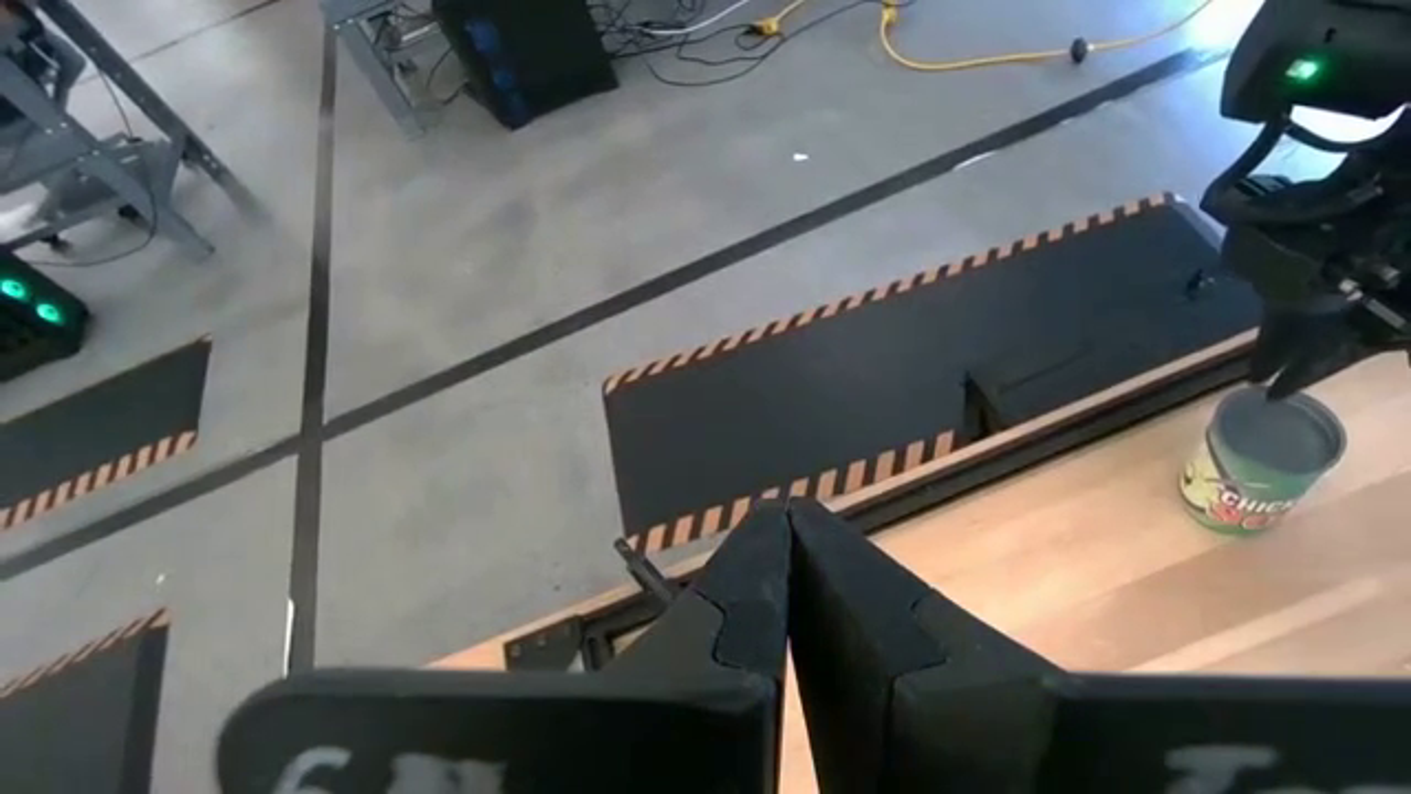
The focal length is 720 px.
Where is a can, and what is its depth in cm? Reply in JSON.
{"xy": [1262, 462], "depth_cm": 41.4}
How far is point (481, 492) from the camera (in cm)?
174.0
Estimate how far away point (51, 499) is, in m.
2.12
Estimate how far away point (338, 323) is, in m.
2.26
